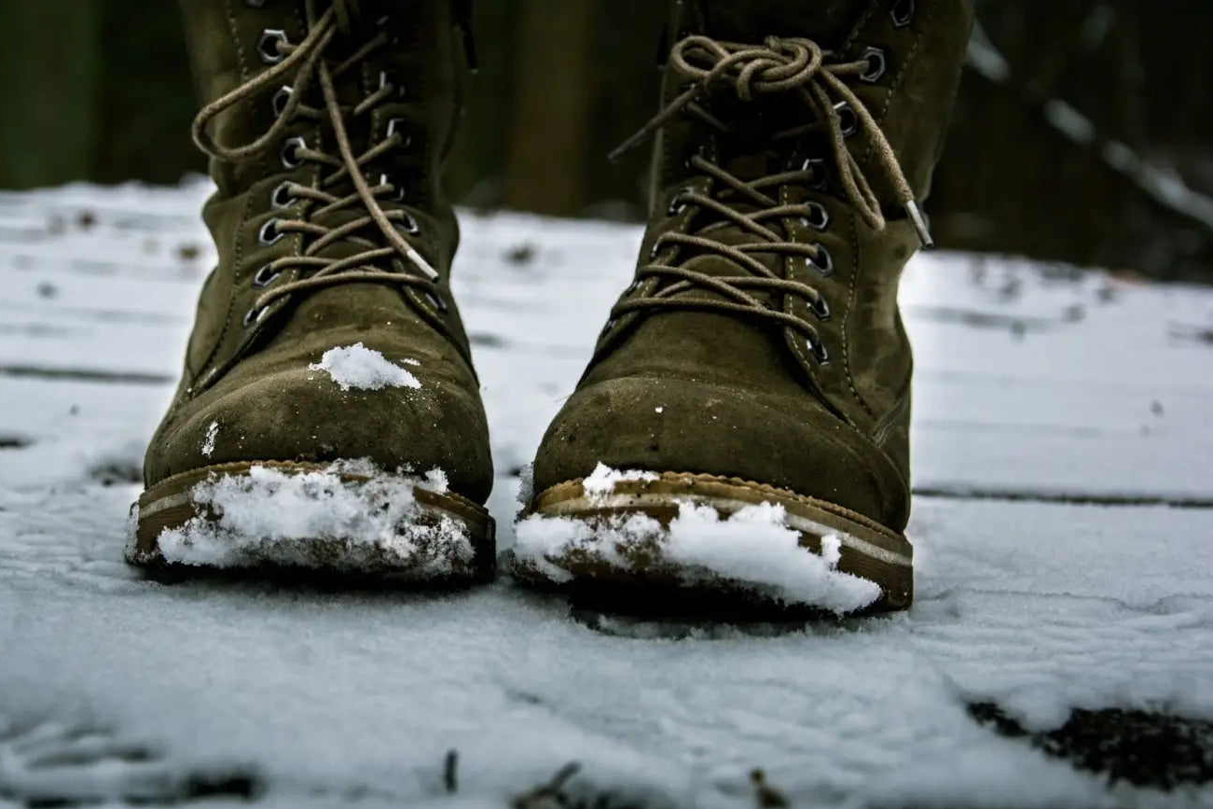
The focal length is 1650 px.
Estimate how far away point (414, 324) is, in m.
0.51
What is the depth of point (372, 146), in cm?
53.1
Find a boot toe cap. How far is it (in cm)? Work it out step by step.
Pixel: (721, 441)
Edges: (556, 419), (902, 474)
Apparent size = √((902 − 556)² + (474 − 419)²) = 350 px
True size ≈ 9.8 cm
Depth = focal length × true size / apparent size = 1650 × 9.8 / 350 = 46.2 cm
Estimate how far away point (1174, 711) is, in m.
0.40
